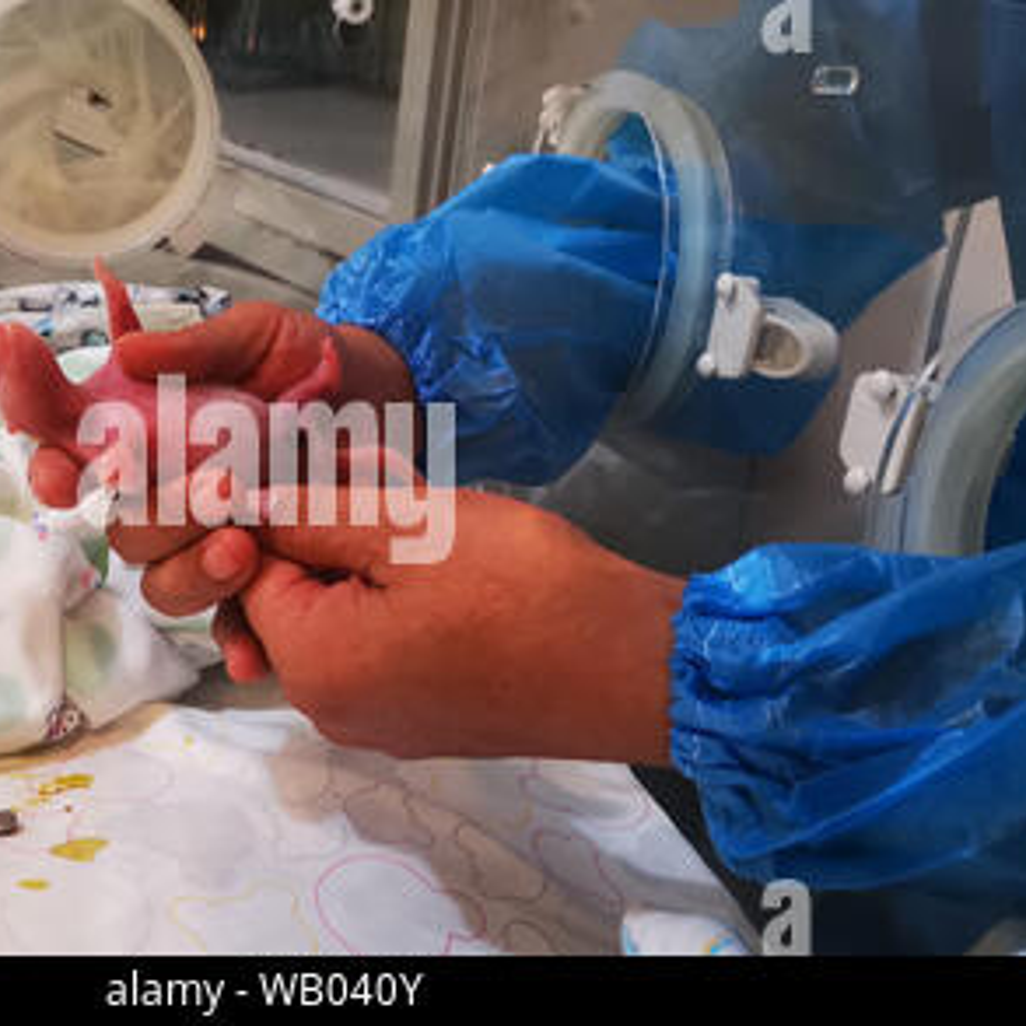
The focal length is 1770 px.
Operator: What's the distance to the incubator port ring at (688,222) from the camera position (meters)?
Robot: About 0.952 m
